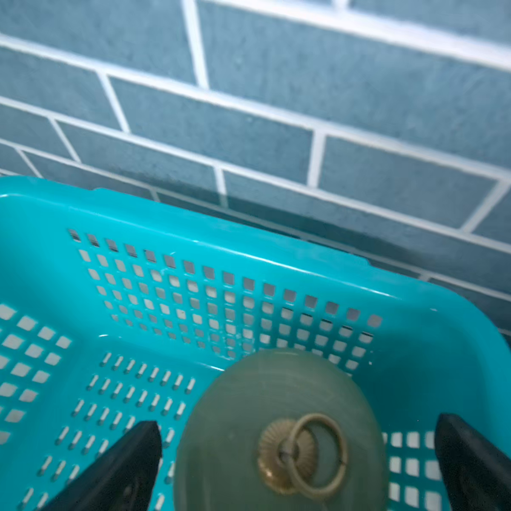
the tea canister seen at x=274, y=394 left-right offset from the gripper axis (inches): left: 0.2
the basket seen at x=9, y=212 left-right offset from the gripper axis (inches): left: 5.5
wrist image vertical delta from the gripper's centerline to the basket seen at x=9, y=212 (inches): up: 1.8
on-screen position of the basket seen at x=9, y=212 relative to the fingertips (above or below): above
